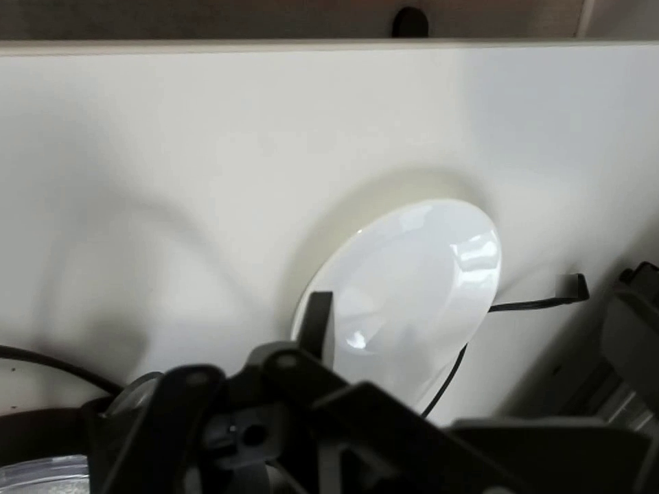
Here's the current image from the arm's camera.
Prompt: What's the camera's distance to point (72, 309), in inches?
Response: 9.9in.

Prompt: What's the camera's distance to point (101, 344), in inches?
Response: 10.6in.

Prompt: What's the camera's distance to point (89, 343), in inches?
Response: 10.4in.

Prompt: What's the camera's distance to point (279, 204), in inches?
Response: 10.8in.

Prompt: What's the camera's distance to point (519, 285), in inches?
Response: 16.3in.

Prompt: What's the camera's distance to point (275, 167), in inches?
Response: 10.4in.

